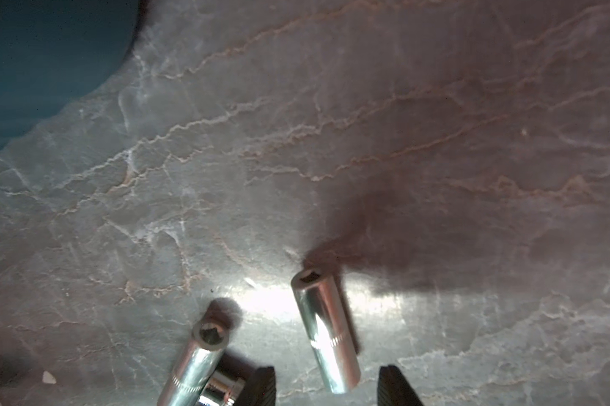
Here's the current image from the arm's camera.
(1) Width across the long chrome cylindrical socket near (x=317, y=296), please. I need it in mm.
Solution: 16 mm
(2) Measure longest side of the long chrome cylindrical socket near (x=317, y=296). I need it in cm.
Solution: 5.1 cm
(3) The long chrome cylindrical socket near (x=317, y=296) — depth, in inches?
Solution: 4.3 in
